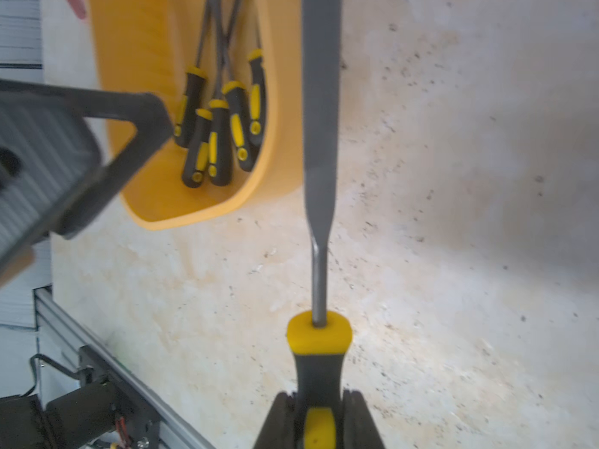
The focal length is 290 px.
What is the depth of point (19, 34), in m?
0.446
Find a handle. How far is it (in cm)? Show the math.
Position in the image: (197, 147)
Edge pixels: (191, 187), (206, 109)
Span in the image = sqrt((206 - 191)^2 + (187 - 109)^2) = 79 px
Physical span ≈ 6.2 cm
Distance = focal length * physical span / span in the image = 290 * 6.2 / 79 = 22.8 cm
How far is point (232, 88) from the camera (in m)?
0.216
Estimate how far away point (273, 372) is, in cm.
24.1
